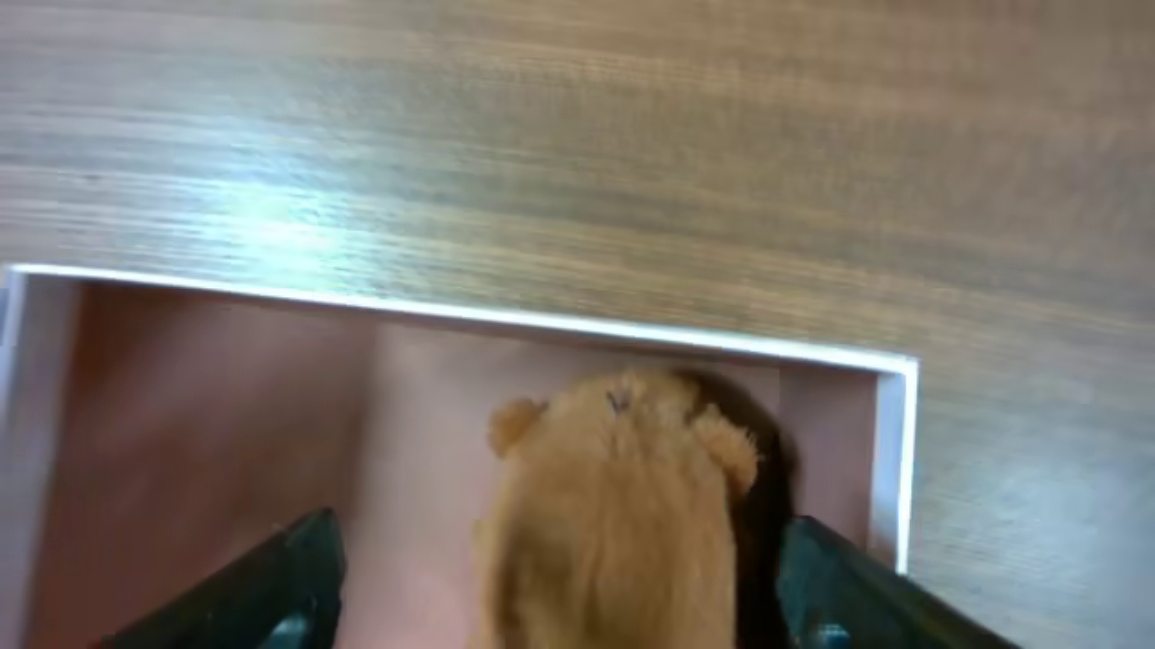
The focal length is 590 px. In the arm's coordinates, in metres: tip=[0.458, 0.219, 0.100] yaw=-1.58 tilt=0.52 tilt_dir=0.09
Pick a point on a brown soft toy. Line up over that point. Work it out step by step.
Brown soft toy: at (632, 466)
Going straight down, the gripper lands at: (581, 493)
Gap right in the picture ≈ 0.012 m
Gap up in the picture ≈ 0.005 m
Picture right, in the arm's axes = (cos(yaw), sin(yaw)) = (cos(-1.58), sin(-1.58)) = (-0.009, -1.000)
Picture up, in the arm's axes = (-sin(yaw), cos(yaw)) = (1.000, -0.009)
Move = gap right × picture right + gap up × picture up = 0.012 × (-0.009, -1.000) + 0.005 × (1.000, -0.009) = (0.005, -0.012) m
Target = tip + move = (0.458, 0.219) + (0.005, -0.012) = (0.463, 0.207) m
Length of the move = √(0.005² + (-0.012)²) = 0.013 m
Already lined up (within 0.02 m)? 0.013 < 0.02, so yes
